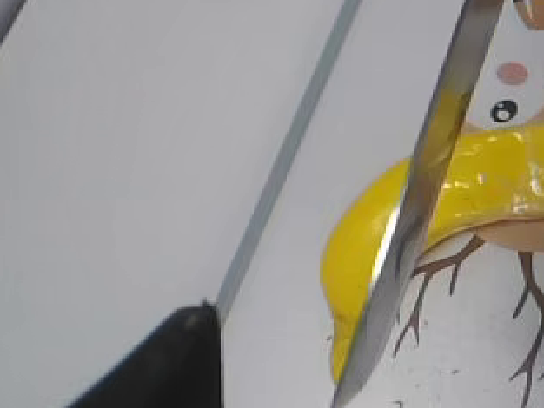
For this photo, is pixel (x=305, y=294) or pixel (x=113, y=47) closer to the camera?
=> pixel (x=305, y=294)
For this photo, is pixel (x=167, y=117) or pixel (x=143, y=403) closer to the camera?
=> pixel (x=143, y=403)
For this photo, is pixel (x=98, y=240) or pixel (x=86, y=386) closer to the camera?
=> pixel (x=86, y=386)
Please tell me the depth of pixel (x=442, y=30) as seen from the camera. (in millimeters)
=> about 372 mm
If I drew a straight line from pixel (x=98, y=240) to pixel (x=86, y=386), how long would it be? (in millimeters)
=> about 327 mm
